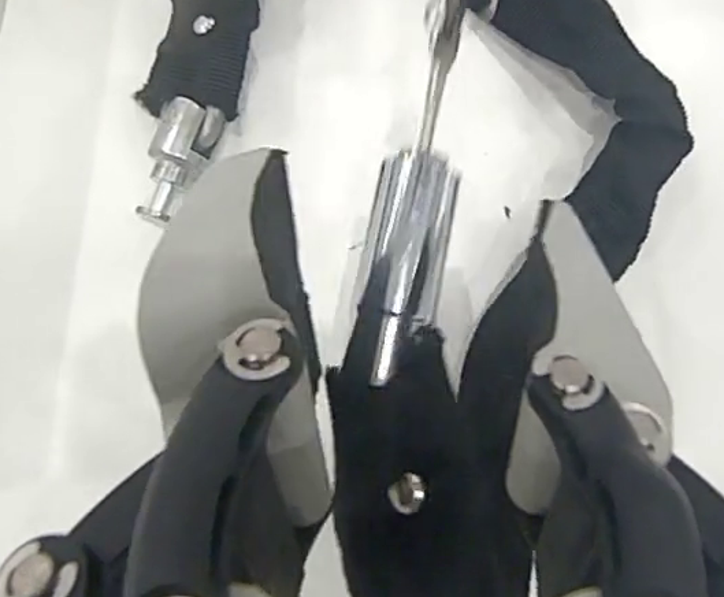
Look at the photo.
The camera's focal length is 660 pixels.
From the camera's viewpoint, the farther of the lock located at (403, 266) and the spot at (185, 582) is the lock located at (403, 266).
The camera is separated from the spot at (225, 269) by 8.9 centimeters.
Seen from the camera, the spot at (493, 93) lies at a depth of 20.1 centimeters.
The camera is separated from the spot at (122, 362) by 18.3 centimeters.
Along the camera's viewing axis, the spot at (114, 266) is 18.7 centimeters out.
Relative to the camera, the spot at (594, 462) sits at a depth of 7.6 centimeters.
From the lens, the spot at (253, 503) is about 7.9 centimeters away.
